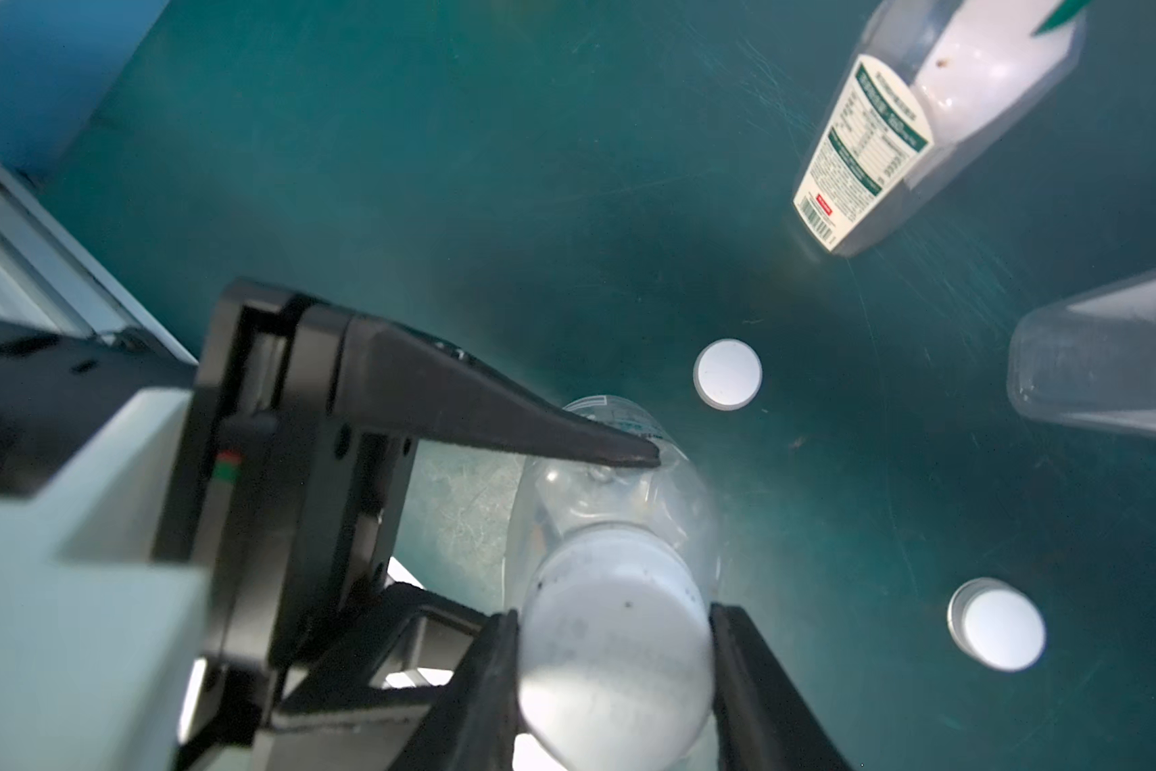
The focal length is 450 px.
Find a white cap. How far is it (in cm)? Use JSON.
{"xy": [614, 638], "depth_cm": 8.5}
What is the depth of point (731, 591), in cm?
27.3
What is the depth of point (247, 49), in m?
0.372
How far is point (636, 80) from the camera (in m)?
0.319
